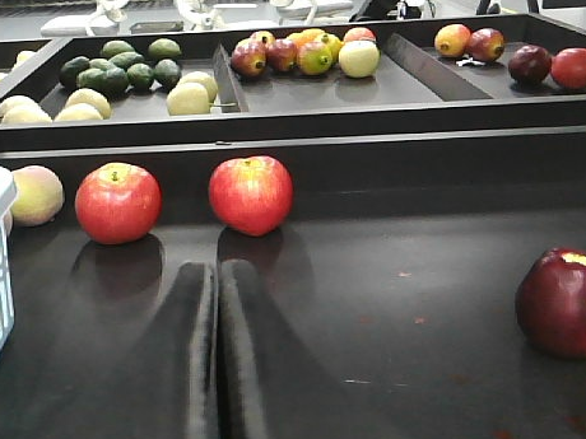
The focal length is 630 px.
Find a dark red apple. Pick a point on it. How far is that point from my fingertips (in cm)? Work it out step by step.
Where the fingertips would meet: at (215, 309), depth ≈ 12.0 cm
Dark red apple: at (530, 62), depth ≈ 117.6 cm
Ahead = object depth − fingertip depth = 117.6 − 12.0 = 105.6 cm
Right of the fingertips ≈ 58.5 cm
Down from the fingertips ≈ -19.6 cm
Straight-line distance = √(ahead² + right² + down²) = √(105.6² + 58.5² + (-19.6)²) = 122.3 cm
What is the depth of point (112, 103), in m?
1.27
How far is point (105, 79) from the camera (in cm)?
129.0
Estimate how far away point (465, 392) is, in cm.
48.2
